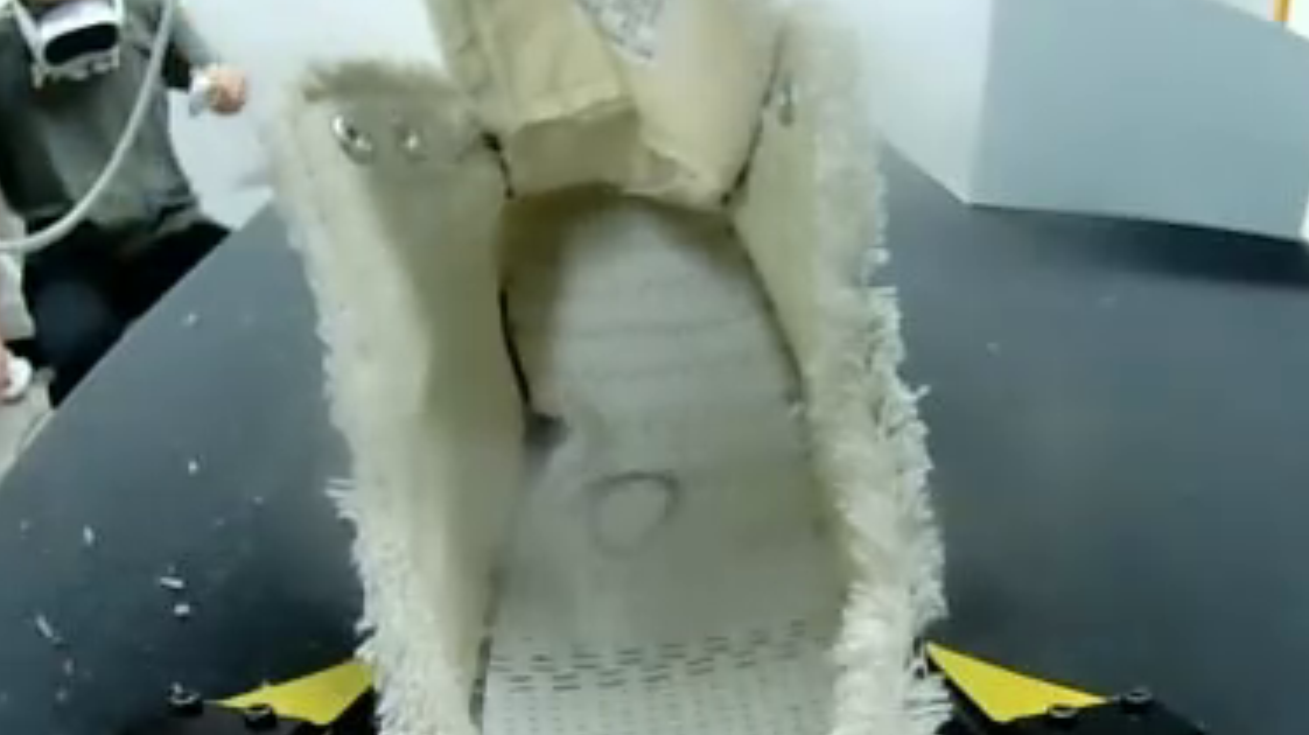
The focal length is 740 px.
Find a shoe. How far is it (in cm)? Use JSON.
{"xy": [589, 239], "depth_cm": 18.4}
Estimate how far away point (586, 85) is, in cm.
16.5
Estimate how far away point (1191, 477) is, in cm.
16.8
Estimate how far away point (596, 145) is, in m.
0.177
